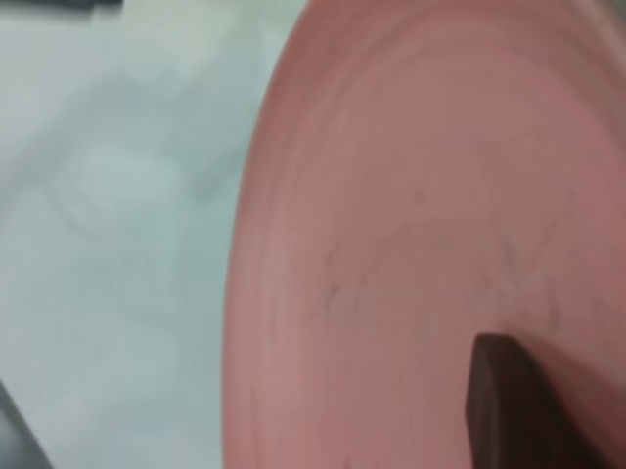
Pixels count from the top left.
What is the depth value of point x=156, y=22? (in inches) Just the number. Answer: 21.8
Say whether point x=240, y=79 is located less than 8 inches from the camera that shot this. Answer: No
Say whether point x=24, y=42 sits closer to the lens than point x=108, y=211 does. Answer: No
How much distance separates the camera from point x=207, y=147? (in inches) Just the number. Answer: 17.9
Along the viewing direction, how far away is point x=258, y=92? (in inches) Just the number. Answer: 17.7
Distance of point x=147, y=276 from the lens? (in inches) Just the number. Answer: 16.8
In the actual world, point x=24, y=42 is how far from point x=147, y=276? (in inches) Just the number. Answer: 15.3
